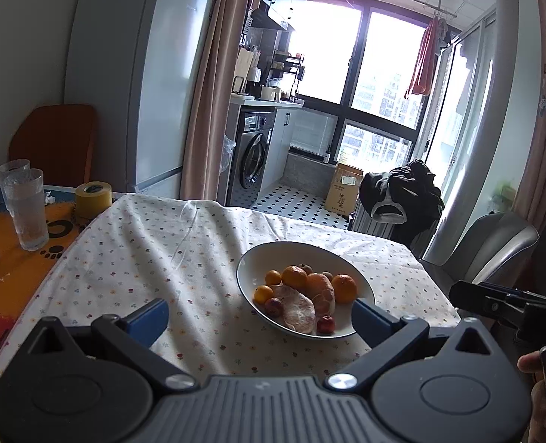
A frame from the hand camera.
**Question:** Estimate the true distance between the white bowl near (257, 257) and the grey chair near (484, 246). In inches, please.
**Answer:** 45.5 inches

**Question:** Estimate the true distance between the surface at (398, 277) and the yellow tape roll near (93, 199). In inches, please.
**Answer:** 24.1 inches

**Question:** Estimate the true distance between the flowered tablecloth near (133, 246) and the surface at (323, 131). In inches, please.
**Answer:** 105.7 inches

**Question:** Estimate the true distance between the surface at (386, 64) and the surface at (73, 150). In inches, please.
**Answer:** 104.5 inches

